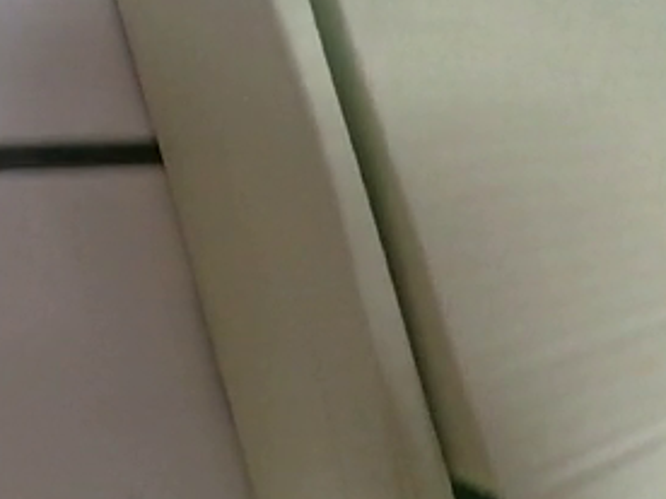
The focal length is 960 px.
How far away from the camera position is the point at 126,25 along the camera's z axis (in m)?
0.143

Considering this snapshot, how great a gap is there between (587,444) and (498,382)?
1.5cm

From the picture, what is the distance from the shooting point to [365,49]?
0.355ft

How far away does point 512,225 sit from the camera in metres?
0.112

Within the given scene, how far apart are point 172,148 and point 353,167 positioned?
41 mm

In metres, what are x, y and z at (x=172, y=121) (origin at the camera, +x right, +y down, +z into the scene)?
(-0.021, -0.017, 0.137)

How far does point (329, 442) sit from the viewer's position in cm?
11.5

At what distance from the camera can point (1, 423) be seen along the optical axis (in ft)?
0.406

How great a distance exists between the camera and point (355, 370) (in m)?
0.107

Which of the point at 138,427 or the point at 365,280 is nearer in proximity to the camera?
the point at 365,280

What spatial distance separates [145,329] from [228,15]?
0.146ft

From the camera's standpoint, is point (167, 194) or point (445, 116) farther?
point (167, 194)

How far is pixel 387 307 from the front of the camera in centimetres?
10.4

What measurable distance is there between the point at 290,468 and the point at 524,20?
66 mm

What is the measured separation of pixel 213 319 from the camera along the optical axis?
0.137m

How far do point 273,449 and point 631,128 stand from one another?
6.5 cm

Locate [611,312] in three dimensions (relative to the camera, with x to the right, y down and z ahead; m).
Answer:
(0.035, 0.008, 0.117)

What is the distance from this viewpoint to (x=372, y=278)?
10.4cm

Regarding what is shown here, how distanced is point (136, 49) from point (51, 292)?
0.120 feet

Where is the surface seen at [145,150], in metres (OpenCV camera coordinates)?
(-0.026, -0.014, 0.142)

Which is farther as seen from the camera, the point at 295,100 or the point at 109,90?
the point at 109,90
